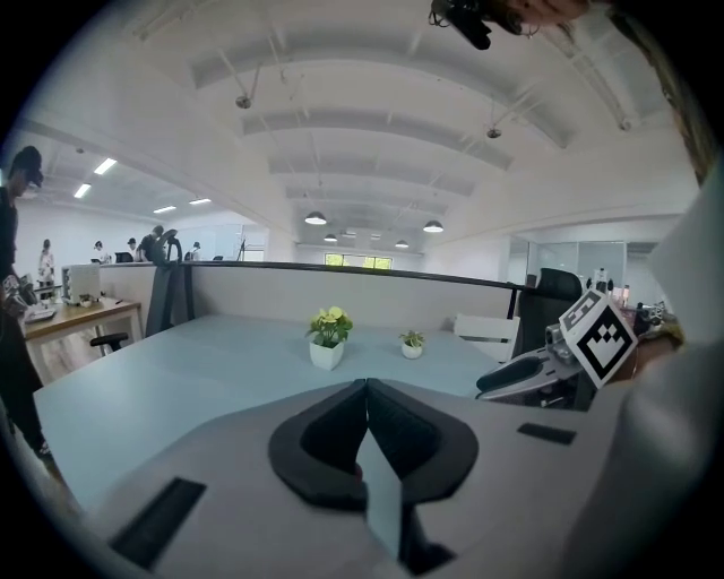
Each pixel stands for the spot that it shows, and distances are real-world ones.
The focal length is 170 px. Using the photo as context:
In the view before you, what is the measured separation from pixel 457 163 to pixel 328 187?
10.752 feet

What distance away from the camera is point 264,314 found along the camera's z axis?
717 millimetres

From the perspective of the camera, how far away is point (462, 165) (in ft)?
9.475

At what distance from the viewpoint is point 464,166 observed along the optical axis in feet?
9.529

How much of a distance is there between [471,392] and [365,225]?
5816 millimetres

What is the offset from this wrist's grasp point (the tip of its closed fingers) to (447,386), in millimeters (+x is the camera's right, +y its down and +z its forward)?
(191, 176, 248)

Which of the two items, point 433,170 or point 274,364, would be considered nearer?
point 274,364

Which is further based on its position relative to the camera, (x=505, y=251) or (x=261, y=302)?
(x=505, y=251)

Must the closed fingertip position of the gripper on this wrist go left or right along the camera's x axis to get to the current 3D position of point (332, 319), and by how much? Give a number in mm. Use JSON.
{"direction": "left", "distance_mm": 82}

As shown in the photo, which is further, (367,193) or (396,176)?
(367,193)

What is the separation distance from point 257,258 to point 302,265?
4.698 m

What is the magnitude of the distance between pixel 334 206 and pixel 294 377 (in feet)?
18.254

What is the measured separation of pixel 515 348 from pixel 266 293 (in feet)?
4.479

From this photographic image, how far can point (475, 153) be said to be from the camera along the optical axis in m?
2.448

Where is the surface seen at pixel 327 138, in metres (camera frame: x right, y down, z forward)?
(-0.748, -3.070, 2.695)

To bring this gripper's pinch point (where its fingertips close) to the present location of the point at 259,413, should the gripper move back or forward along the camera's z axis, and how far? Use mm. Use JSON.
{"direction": "back", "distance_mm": 51}

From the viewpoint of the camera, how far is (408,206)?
4740 mm

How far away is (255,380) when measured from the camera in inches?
12.26

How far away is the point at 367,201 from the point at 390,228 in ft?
4.361

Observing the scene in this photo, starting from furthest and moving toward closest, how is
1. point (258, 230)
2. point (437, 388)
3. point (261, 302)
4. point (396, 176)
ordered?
point (258, 230) > point (396, 176) > point (261, 302) > point (437, 388)

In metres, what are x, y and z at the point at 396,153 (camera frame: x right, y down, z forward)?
(0.662, -2.902, 2.966)

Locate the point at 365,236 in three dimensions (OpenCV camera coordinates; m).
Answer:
(0.037, -1.848, 5.607)

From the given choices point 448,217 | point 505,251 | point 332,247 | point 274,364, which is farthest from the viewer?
point 332,247

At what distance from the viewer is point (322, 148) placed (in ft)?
9.719

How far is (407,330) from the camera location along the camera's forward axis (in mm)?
738

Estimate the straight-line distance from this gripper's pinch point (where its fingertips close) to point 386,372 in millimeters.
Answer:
342

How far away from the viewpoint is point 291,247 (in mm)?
5461
